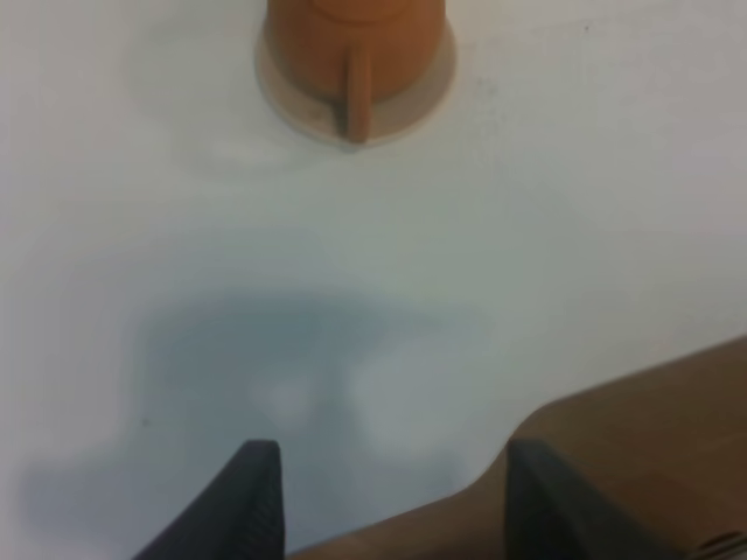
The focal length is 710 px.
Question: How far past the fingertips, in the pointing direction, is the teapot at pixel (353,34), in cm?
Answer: The teapot at pixel (353,34): 23 cm.

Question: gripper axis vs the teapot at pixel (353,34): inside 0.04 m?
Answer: No

